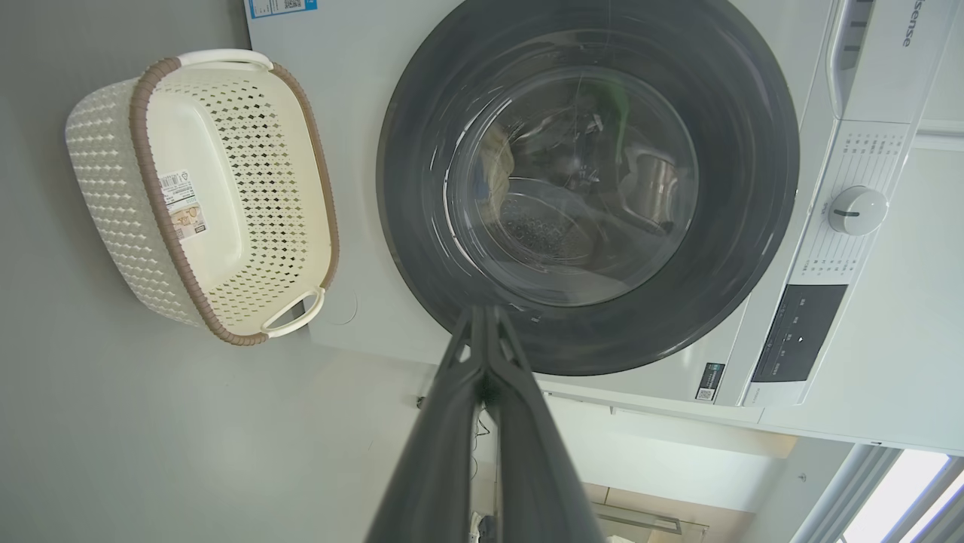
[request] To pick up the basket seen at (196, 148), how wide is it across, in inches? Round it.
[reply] 9 inches
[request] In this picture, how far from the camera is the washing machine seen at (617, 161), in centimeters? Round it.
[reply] Roughly 46 centimeters from the viewpoint.
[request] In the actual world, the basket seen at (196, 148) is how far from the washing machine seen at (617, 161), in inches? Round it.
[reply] roughly 20 inches
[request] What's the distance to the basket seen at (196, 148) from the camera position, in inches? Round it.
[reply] Approximately 17 inches.
